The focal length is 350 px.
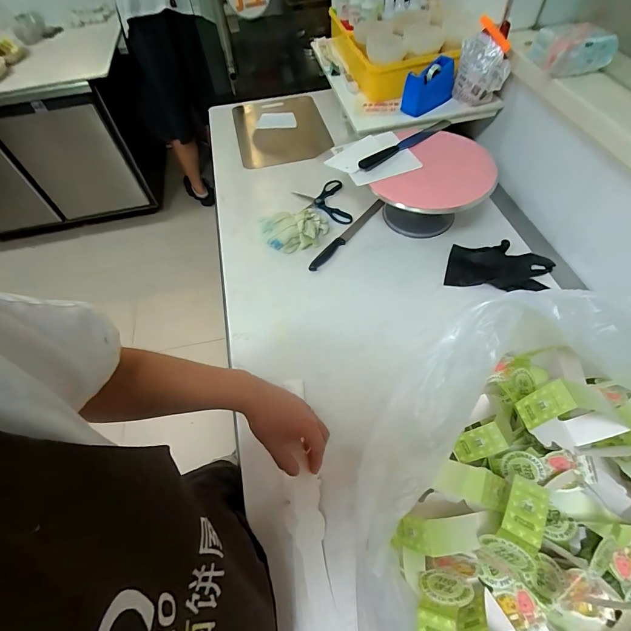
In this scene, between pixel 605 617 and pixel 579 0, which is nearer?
pixel 605 617

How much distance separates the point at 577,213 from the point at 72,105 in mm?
2064

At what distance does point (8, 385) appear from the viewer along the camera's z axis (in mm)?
225

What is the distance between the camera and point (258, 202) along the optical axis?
3.122 feet

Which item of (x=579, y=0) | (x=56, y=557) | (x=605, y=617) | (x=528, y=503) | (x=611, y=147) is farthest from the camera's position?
(x=579, y=0)

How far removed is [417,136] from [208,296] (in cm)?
130.8

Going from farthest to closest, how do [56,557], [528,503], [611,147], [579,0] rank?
1. [579,0]
2. [611,147]
3. [528,503]
4. [56,557]

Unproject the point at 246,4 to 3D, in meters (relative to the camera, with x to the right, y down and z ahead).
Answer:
(-0.222, -1.002, 1.129)

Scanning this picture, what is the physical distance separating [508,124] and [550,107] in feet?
0.40

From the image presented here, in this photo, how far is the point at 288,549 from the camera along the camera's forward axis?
51.6cm

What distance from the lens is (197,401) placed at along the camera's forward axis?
1.461 feet

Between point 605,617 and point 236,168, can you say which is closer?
point 605,617

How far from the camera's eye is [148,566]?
0.26 metres

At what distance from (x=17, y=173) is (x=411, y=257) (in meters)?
2.11

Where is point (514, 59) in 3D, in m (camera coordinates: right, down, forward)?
(0.461, -0.593, 0.811)

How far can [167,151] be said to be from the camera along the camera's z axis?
2162 millimetres

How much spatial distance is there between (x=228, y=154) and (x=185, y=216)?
1.09 meters

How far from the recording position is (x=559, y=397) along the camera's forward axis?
0.38 m

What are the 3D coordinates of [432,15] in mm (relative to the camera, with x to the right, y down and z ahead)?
(318, -818, 955)

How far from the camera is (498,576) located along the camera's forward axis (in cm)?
42.5

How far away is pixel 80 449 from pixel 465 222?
86.9 centimetres

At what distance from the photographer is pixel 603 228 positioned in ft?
2.44

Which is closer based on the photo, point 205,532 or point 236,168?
point 205,532
